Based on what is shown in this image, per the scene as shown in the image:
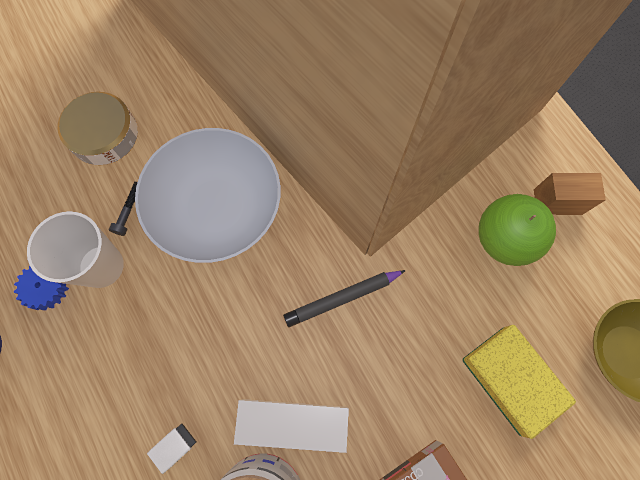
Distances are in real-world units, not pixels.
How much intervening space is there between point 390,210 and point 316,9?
180 mm

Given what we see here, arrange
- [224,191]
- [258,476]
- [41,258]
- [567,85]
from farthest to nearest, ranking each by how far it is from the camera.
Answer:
[567,85] → [224,191] → [41,258] → [258,476]

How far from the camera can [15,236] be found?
560mm

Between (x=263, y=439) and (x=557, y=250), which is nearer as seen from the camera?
(x=263, y=439)

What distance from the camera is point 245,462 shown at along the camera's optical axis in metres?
0.443

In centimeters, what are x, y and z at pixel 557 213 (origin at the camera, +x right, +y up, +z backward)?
(28.2, 3.1, -56.8)

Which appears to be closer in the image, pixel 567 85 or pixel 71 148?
pixel 71 148

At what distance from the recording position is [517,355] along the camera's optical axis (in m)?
0.497

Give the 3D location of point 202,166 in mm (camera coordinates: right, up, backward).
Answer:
(-141, 88, -576)

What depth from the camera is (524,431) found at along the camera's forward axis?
47.8 centimetres

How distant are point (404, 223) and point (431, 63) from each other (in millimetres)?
321

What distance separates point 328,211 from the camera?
0.557 m

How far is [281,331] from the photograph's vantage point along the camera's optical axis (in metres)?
0.531

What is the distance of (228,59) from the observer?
18.82 inches

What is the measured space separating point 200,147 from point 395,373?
34.1cm

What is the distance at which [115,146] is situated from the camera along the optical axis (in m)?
0.560

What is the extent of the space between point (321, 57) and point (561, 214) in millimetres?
397
